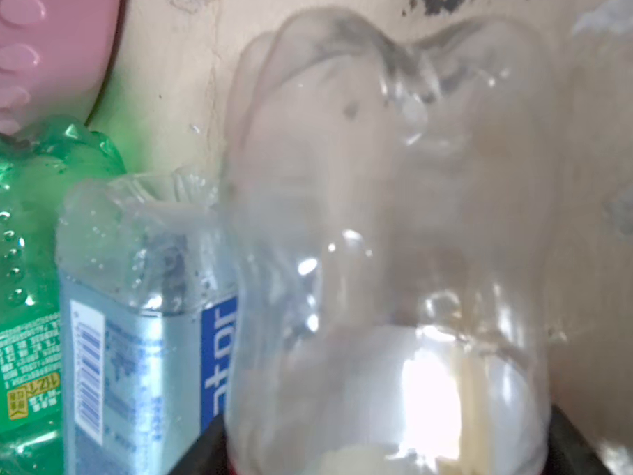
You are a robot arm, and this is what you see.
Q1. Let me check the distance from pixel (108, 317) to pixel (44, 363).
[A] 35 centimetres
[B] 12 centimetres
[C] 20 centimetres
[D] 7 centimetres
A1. D

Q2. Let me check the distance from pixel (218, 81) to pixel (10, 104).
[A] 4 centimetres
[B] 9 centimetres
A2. B

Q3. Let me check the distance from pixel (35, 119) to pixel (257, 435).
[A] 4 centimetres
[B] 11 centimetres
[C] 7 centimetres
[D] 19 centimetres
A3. D

